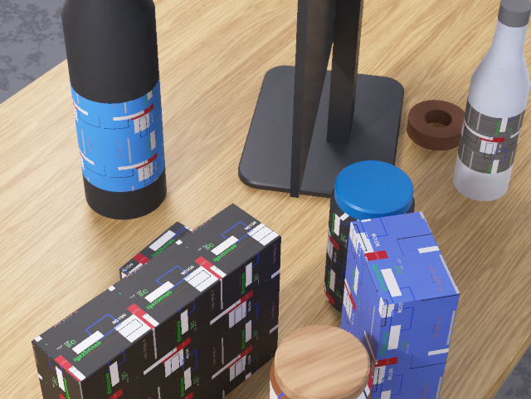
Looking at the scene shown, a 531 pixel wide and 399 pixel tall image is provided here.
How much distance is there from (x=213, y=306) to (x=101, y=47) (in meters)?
0.274

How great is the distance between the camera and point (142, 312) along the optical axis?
85.7 centimetres

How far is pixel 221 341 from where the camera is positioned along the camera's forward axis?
93.5 centimetres

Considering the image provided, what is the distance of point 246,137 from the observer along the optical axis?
1.259 meters

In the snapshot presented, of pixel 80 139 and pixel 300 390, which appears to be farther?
pixel 80 139

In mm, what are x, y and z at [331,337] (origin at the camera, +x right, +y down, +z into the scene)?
(53, 110, 879)

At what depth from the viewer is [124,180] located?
1.121 metres

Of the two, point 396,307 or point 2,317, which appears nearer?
point 396,307

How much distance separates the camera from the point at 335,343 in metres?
0.875

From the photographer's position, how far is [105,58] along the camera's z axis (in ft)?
3.333

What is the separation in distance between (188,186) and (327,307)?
22.5 centimetres

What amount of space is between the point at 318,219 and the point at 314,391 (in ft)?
1.135

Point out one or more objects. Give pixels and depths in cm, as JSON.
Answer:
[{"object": "monitor", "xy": [332, 132], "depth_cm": 122.9}]

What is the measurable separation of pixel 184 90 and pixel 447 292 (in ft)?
1.791

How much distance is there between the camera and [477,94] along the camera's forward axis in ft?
3.626

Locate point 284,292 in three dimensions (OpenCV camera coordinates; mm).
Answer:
(18, 92, 1087)

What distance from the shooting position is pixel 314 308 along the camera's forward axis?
3.515ft

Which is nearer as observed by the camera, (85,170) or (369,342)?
(369,342)
